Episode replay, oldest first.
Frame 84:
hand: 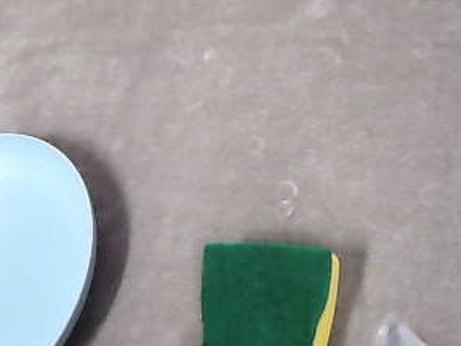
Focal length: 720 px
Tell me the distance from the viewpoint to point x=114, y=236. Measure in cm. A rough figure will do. The depth is 44 centimetres.
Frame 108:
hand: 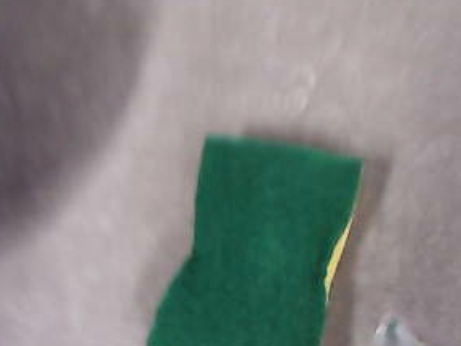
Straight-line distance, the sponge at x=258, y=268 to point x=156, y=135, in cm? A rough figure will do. About 10 centimetres, straight-line.
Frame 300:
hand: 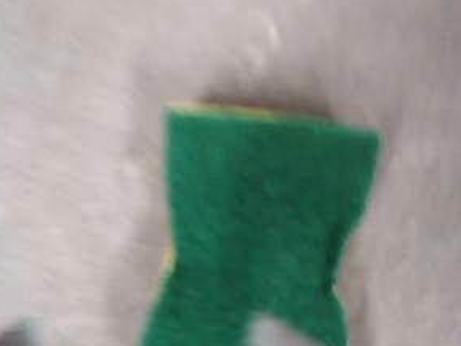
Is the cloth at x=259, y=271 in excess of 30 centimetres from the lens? No.
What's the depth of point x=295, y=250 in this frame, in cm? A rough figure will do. 23 centimetres from the camera.
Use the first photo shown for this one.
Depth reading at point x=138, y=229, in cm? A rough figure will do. Approximately 44 centimetres.
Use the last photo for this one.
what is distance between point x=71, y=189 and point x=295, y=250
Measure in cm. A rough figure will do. I'd say 9 centimetres.
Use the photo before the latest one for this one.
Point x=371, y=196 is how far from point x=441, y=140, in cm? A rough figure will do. 4 centimetres
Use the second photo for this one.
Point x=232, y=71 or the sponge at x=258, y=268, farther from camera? Point x=232, y=71.
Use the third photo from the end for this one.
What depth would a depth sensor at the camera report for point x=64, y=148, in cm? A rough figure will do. Approximately 49 centimetres.
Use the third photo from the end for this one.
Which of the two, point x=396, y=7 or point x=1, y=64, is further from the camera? That would be point x=1, y=64.
